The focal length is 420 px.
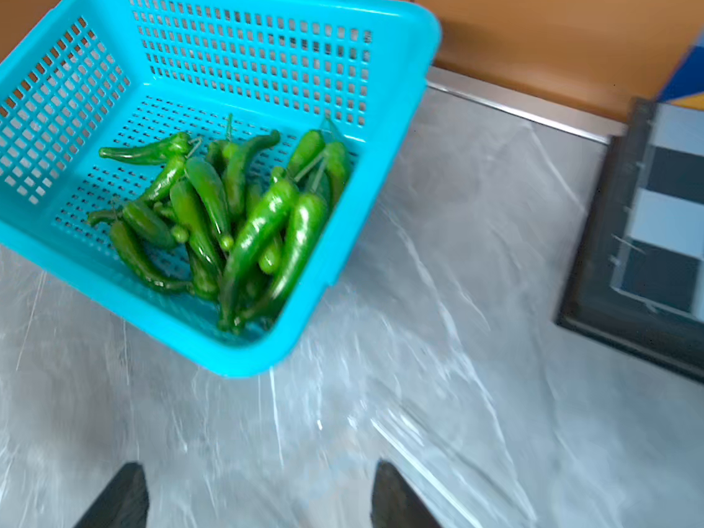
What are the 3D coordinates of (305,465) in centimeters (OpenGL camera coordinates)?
(-3.3, -12.2, -27.6)

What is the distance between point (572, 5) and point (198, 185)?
0.310 m

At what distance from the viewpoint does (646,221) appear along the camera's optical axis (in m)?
0.302

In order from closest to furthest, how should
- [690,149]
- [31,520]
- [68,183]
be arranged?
[31,520]
[690,149]
[68,183]

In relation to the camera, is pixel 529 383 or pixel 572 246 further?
pixel 572 246

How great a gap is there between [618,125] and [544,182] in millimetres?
80

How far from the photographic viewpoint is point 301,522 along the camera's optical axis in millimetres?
262

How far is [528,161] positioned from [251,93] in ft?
0.807

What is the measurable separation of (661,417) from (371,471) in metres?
0.168

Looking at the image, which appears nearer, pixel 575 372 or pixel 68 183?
pixel 575 372

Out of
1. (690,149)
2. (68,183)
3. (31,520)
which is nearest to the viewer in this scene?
(31,520)

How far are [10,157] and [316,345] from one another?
318mm

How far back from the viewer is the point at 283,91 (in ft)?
1.231

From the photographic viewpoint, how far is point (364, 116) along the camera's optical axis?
0.362 metres

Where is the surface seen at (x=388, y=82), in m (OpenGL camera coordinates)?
(0.024, 0.130, -0.330)

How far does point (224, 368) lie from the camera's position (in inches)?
7.77

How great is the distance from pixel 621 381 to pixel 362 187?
19.6cm

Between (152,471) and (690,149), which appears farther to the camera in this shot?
(690,149)

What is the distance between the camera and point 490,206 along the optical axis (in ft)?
1.159

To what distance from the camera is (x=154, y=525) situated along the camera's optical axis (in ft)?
0.849

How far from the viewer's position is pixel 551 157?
0.371 metres

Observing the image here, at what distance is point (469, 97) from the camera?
1.330ft

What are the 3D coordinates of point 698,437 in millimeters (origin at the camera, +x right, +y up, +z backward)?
(186, -89, -287)
